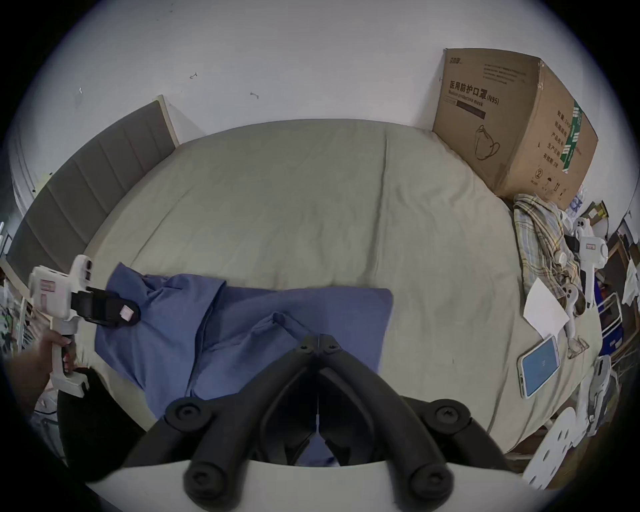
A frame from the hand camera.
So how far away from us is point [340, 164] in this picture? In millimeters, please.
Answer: About 439mm.
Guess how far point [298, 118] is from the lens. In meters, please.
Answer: It's roughly 0.783m from the lens.
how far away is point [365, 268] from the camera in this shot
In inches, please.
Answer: Looks like 10.1in.
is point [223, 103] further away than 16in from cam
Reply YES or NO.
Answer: YES.
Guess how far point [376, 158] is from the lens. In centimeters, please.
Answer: Approximately 46.3cm.
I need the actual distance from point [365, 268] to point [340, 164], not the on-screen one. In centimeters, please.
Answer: I'd say 30.7cm.
